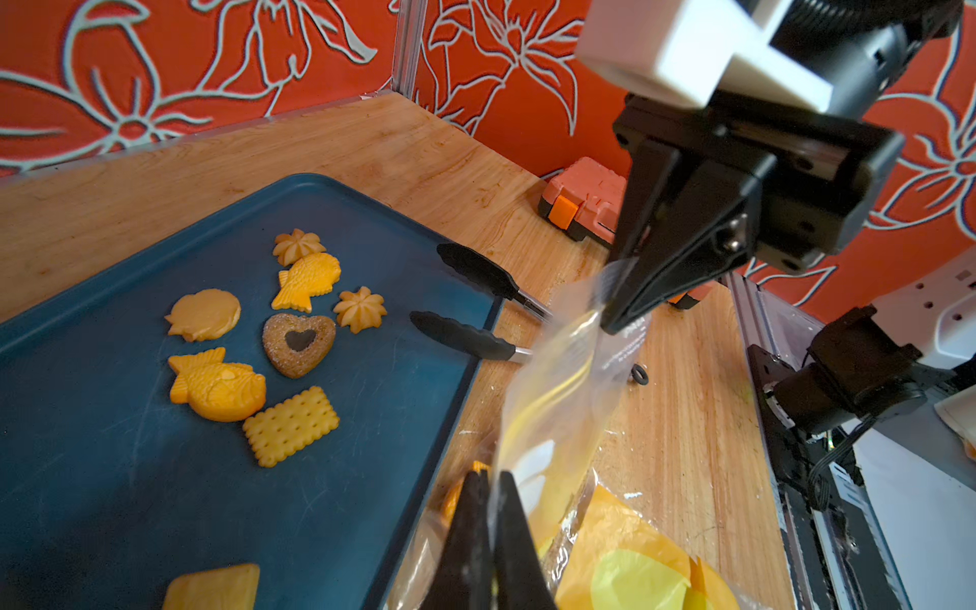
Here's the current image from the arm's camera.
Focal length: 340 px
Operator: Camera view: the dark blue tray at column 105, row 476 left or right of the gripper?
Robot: left
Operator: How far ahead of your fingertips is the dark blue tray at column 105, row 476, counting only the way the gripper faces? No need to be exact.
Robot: 6 centimeters
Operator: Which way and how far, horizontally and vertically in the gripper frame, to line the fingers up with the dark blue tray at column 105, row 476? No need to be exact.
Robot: left by 21 centimeters and down by 7 centimeters
